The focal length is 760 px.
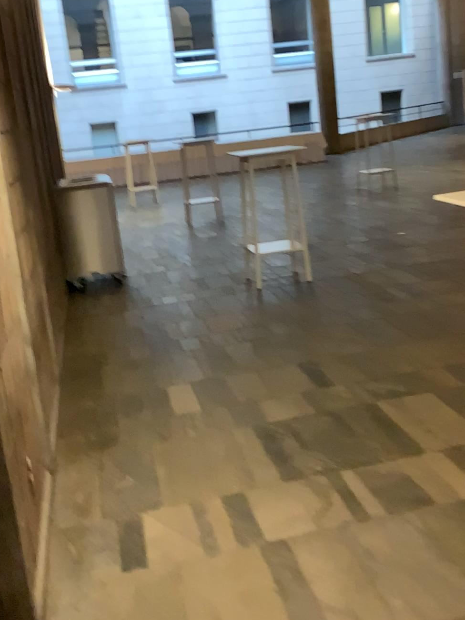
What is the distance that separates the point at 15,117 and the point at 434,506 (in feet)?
9.96

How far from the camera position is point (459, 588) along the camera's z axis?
2484 mm

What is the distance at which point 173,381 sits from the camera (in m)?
4.57

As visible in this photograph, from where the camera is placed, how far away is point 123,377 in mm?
4698

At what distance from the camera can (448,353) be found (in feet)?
14.6

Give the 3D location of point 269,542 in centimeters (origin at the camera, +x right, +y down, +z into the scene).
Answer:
(14, 85, 286)

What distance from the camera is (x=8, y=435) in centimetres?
246

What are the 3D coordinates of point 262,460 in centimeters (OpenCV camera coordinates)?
(14, 67, 349)

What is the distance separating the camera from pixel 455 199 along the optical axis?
265 cm

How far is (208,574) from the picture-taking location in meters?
2.72

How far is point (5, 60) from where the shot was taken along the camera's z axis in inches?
159

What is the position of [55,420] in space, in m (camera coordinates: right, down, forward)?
(-0.93, 0.58, 4.06)

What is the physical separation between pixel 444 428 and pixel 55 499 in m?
1.76

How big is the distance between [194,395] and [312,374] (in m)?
0.69

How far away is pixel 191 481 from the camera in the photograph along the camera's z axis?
133 inches
